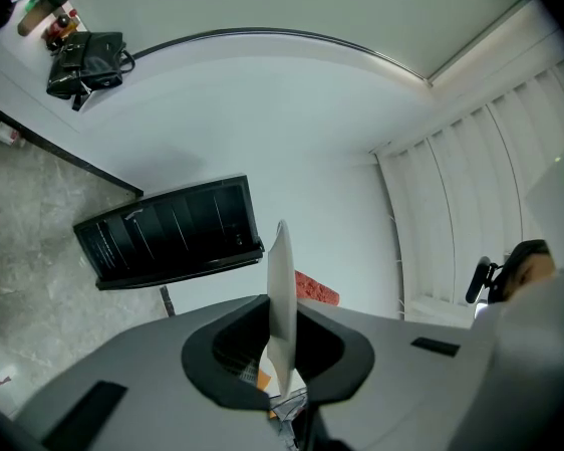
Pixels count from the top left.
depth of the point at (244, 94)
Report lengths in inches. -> about 22.1 inches
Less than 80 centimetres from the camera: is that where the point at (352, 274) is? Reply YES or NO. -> NO
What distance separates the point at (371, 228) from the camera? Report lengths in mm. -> about 1674 millimetres
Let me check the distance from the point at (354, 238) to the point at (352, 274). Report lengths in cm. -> about 40.6 centimetres
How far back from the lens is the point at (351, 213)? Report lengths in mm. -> about 1618 millimetres
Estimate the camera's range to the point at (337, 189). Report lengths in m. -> about 1.589 metres
